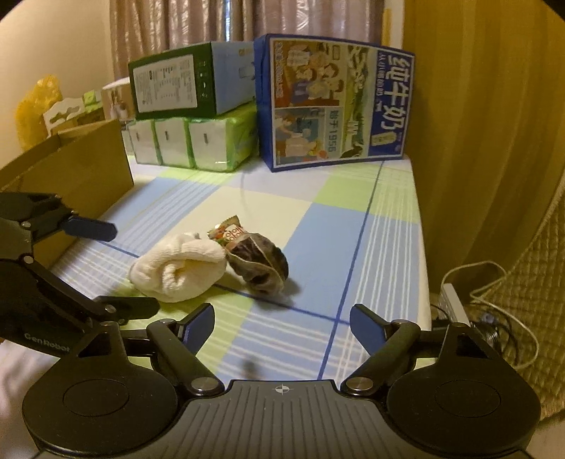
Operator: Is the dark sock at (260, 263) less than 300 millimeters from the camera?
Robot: Yes
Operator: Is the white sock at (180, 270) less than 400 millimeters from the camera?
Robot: Yes
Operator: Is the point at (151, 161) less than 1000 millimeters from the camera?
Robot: Yes
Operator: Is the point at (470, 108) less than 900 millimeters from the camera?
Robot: Yes
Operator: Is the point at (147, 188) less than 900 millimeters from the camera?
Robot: Yes
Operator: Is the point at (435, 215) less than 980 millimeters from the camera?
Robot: Yes
